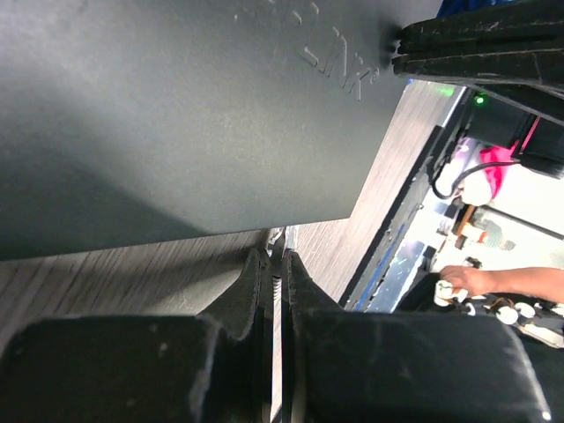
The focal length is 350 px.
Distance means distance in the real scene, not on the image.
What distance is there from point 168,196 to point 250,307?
0.114ft

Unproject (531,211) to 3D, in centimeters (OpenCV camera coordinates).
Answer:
(237.1, -1.5, 325.8)

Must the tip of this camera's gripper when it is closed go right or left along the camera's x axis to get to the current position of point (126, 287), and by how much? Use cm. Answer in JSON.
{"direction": "left", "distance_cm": 4.1}

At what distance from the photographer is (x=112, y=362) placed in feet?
0.102

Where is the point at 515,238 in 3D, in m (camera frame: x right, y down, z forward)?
(2.186, 0.234, 3.223)

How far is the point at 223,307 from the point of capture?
8.4 centimetres

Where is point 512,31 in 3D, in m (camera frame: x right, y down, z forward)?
(0.062, -0.049, 0.092)

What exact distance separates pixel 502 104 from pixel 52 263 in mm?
459

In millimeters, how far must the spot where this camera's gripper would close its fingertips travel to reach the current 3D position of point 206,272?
33

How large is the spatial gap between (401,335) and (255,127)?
56mm

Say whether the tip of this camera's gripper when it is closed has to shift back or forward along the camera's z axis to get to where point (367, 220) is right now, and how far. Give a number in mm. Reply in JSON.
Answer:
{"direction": "forward", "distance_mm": 145}

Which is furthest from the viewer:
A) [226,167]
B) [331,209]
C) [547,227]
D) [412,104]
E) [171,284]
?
[547,227]

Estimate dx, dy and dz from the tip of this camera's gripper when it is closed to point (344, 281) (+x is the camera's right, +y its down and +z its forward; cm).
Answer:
(6.0, 4.4, 16.8)

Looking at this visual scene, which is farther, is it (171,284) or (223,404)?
(171,284)

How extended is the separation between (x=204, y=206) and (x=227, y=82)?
0.026 m

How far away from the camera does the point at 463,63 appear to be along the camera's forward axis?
10.2 centimetres

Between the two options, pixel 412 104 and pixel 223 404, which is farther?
pixel 412 104

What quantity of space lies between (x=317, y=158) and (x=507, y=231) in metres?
3.784

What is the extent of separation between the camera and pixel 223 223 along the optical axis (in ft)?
0.275

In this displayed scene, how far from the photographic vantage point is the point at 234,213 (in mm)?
86

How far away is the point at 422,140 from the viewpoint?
0.334 m

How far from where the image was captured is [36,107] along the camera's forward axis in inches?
1.64

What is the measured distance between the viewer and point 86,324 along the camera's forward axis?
0.033 metres

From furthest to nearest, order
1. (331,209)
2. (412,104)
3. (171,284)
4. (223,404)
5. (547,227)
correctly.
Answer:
(547,227)
(412,104)
(331,209)
(171,284)
(223,404)

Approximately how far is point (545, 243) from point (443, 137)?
361.9 centimetres

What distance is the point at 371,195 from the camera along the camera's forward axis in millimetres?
268
